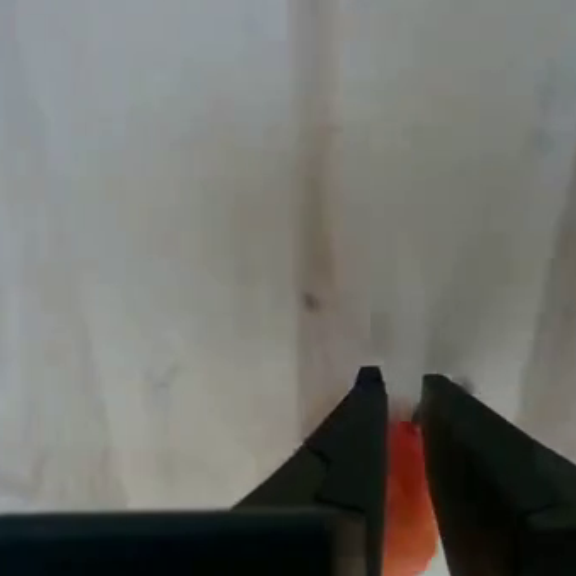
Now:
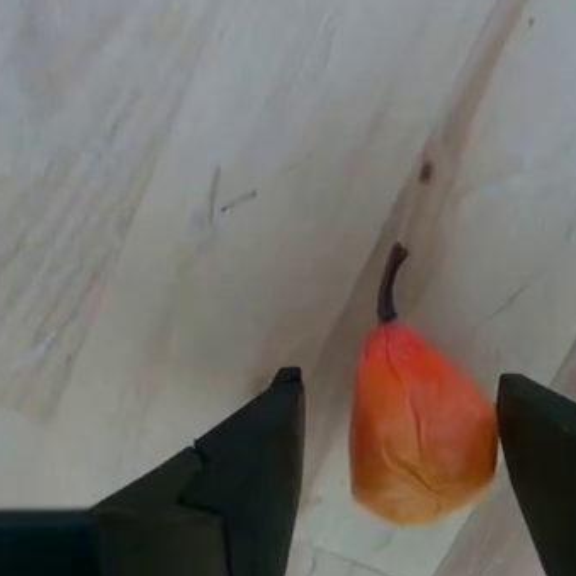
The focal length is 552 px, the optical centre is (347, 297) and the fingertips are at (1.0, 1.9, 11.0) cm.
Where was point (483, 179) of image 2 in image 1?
[365, 290]
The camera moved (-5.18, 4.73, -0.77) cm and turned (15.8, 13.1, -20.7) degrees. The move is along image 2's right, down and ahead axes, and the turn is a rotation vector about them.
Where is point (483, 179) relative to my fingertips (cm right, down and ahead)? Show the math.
Same point in image 1: (365, 290)
Lens distortion: small
Corrected for the turn = (365, 290) rotated by (-15.8, -13.1, 20.7) degrees = (211, 428)
Disparity in x = 211 - 483 = -272 px
Pixels from centre = 211 - 347 = -136 px
Depth = (focal length · move right - pixels from centre · move ahead) / disparity = (552 · (-5.18) - (-136) · (-0.77)) / (-272) = (-2859.36 - 104.72) / (-272) = -2964.08 / (-272) = 10.9 cm
Right of the camera = (x - centre x) · depth / focal length = (483 - 347) · 10.9 / 552 = 2.7 cm
Down from the camera = (y - centre y) · depth / focal length = (179 - 297) · 10.9 / 552 = -2.3 cm
Offset = (right, down, depth) - fingertips = (2.7, -2.3, 10.9) - (1.0, 1.9, 11.0) = (1.7, -4.2, -0.1) cm
Would the fingertips close on that exact spot? no
